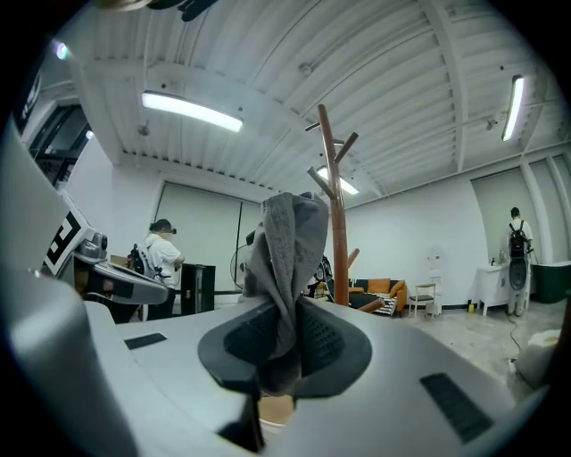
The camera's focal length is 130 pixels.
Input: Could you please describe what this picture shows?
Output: A fisheye view from a gripper shows a grey cloth held between its dark fingers in a white-walled room, with a wooden rack and people in the background.
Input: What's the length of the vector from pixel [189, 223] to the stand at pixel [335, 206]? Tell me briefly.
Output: Around 4.10 m, point to point.
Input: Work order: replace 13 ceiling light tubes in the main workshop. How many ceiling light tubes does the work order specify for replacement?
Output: 13 light tubes.
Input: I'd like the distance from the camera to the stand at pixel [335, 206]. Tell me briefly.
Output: Looks like 0.35 m.
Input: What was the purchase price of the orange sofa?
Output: The photo cannot show that.
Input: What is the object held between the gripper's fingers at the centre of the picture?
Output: It is a piece of grey fabric.
